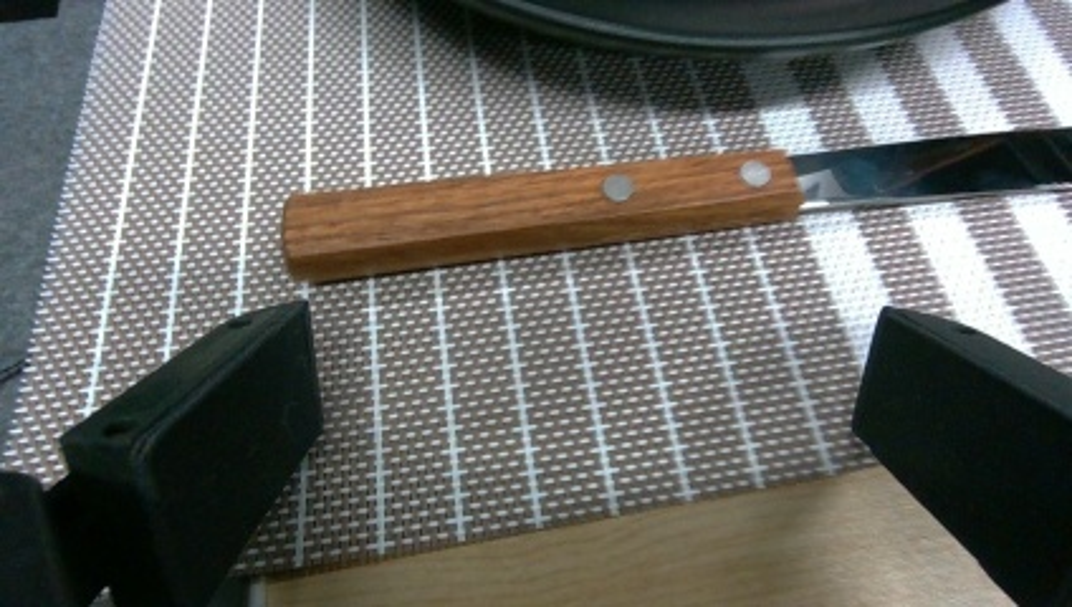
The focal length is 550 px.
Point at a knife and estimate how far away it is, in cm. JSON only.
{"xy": [544, 213], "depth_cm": 10.1}
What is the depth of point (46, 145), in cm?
81.3
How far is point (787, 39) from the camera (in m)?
0.10
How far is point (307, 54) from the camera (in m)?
0.13
